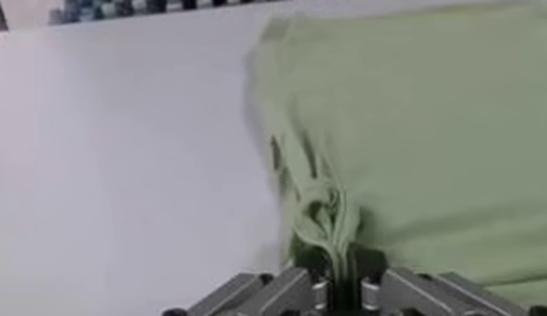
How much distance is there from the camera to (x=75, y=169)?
0.328 meters

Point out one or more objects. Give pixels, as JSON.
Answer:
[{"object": "bunched fabric", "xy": [331, 237]}]

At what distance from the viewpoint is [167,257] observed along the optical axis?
0.255m

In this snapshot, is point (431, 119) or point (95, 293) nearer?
point (95, 293)

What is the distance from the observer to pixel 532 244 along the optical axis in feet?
0.821

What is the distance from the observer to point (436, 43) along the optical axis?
406 mm

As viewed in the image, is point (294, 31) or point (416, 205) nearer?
point (416, 205)

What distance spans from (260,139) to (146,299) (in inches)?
4.90

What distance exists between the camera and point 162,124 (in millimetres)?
360

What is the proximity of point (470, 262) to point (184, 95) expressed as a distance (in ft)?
0.742

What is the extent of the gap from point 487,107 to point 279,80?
0.137 meters

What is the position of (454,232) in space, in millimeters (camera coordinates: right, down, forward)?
(85, 35, 259)

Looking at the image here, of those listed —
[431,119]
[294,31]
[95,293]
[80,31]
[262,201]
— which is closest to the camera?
[95,293]

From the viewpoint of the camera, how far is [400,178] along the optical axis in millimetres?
277

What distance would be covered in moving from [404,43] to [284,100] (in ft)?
0.390

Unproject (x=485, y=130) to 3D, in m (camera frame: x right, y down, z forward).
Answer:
(0.118, -0.015, 0.302)

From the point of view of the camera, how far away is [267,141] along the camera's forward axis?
1.070 feet

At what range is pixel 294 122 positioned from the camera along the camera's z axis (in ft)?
1.092
